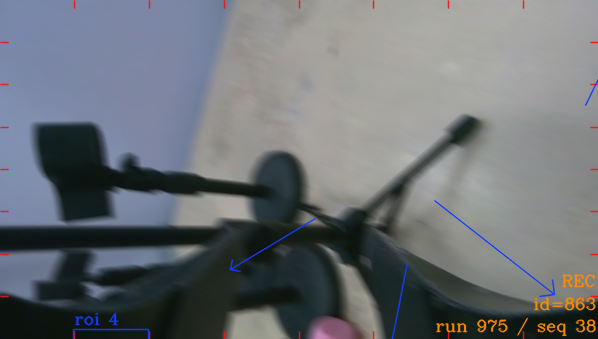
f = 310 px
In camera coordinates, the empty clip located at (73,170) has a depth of 10 inches.
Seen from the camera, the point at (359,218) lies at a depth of 9 inches.
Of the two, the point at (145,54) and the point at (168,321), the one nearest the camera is the point at (168,321).
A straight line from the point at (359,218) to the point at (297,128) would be 7 inches long.
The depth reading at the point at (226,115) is 22 inches.
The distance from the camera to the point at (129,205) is 31 inches.
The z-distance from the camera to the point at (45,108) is 24 inches.
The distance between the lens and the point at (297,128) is 15 inches.
